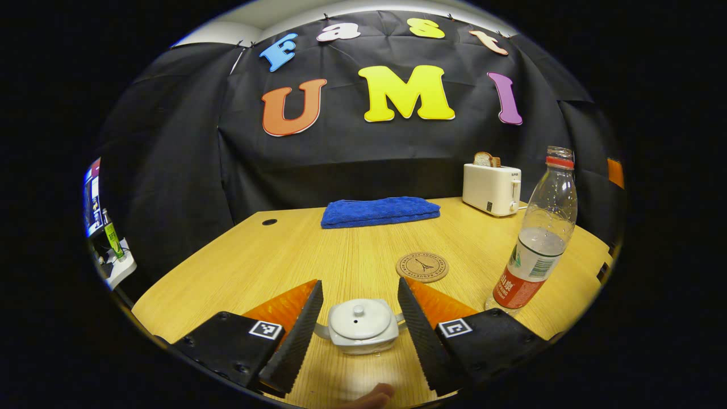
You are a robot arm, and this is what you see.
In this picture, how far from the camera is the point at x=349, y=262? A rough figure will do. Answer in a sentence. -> That's 33 centimetres.
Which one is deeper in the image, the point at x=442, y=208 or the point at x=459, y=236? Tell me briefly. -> The point at x=442, y=208.
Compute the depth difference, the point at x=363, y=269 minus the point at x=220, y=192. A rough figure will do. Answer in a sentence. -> Depth difference is -36 centimetres.
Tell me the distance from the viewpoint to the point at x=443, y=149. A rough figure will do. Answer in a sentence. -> The point at x=443, y=149 sits about 58 centimetres away.
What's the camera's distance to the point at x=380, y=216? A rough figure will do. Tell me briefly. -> Approximately 49 centimetres.
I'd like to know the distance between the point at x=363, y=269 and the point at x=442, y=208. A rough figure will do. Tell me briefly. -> Approximately 40 centimetres.
